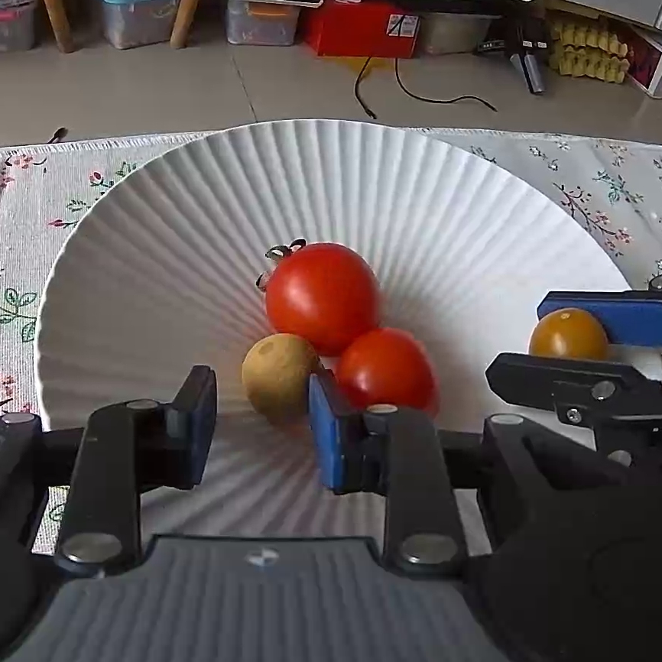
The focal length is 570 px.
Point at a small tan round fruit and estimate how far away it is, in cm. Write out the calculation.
Pixel: (277, 368)
Opposite edges: (266, 416), (289, 335)
Span in pixels = √((289 − 266)² + (416 − 335)²) = 84 px
True span ≈ 2.6 cm
Distance = focal length × true span / span in pixels = 570 × 2.6 / 84 = 17.6 cm
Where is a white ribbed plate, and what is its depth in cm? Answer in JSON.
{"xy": [149, 292], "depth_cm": 18.4}
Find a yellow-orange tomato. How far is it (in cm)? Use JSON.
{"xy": [569, 333], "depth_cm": 15.4}
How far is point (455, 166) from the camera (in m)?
0.233
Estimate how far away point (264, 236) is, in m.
0.217
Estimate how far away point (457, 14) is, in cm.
111.9
